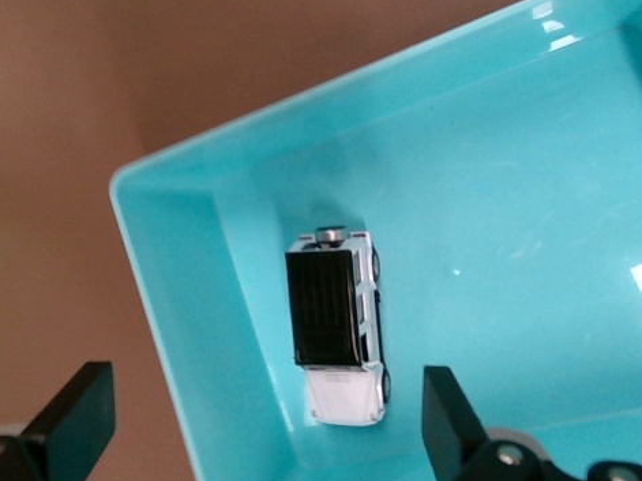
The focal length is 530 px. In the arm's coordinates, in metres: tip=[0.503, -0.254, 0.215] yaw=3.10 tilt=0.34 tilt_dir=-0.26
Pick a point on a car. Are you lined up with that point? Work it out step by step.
Car: at (333, 263)
Spot straight below the gripper: (389, 257)
Error right in the image: about -0.025 m
Error up in the image: about 0.004 m
Image right, in the arm's axes = (cos(yaw), sin(yaw)) = (cos(3.10), sin(3.10)) = (-0.999, 0.042)
Image up, in the arm's axes = (-sin(yaw), cos(yaw)) = (-0.042, -0.999)
Move = error right * image right + error up * image up = -0.025 * (-0.999, 0.042) + 0.004 * (-0.042, -0.999) = (0.025, -0.005) m
New position = tip + move = (0.503, -0.254) + (0.025, -0.005) = (0.528, -0.259) m
Length of the move = sqrt(0.025^2 + (-0.005)^2) = 0.025 m
Lined up (within 0.02 m)? 0.025 >= 0.02, so no
